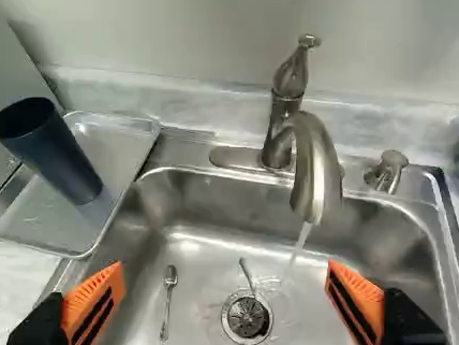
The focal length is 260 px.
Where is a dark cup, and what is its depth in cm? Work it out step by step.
Position in the image: (48, 153)
Edges: (33, 169), (70, 131)
Size in the image = √((70 - 33)² + (169 - 131)²) = 53 px
Actual size ≈ 7.5 cm
Depth = focal length × actual size / size in the image = 260 × 7.5 / 53 = 36.8 cm
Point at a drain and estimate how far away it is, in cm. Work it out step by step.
Position in the image: (247, 314)
Edges: (222, 318), (271, 318)
Size in the image = 271 - 222 = 49 px
Actual size ≈ 10.6 cm
Depth = focal length × actual size / size in the image = 260 × 10.6 / 49 = 56.2 cm
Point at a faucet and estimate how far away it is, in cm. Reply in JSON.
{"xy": [315, 193], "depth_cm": 23.8}
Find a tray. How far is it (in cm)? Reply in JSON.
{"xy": [27, 214], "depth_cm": 46.0}
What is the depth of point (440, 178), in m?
0.470
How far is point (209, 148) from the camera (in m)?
0.535
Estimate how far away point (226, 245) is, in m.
0.627
